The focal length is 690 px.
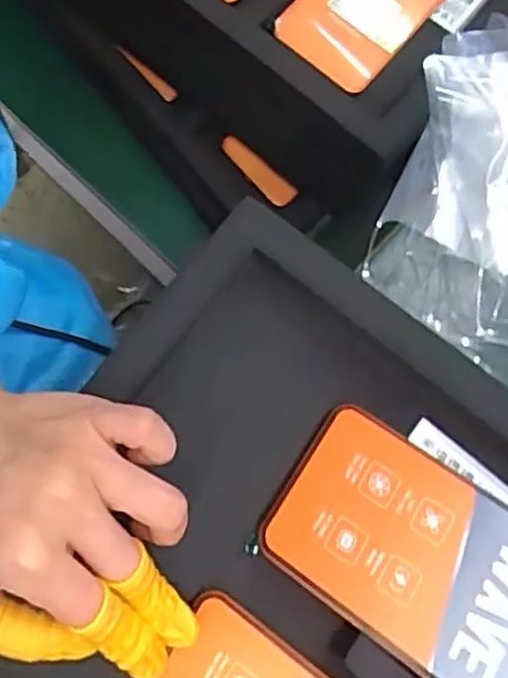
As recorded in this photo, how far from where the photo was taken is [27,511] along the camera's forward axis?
24.7cm

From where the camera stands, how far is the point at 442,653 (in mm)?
300

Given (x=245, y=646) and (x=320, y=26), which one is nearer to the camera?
(x=245, y=646)

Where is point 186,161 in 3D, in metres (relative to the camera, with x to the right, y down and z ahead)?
(-0.056, -0.148, 0.545)

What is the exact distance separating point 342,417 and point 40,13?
0.46 m

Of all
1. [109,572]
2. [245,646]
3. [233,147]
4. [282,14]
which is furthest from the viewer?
[233,147]

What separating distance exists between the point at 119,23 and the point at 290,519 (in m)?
0.38

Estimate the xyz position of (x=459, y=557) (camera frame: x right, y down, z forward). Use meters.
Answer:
(0.082, 0.086, 0.310)

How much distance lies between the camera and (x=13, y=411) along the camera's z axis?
28.2 cm

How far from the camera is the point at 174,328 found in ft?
1.06

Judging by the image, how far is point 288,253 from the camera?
0.33 metres

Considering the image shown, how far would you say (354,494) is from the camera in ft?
1.04

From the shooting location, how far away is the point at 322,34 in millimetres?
445

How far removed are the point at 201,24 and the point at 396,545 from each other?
12.85 inches

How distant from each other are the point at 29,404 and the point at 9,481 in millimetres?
40

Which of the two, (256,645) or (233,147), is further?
(233,147)

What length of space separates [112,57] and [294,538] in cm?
40.7

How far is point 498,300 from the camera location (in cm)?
36.3

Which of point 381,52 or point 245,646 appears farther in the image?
point 381,52

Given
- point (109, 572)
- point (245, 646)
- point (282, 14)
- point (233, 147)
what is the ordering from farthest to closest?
point (233, 147), point (282, 14), point (245, 646), point (109, 572)

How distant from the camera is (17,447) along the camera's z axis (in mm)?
267

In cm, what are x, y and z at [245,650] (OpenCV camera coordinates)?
(-0.5, 12.3, 30.5)

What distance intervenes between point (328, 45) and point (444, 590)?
1.079ft
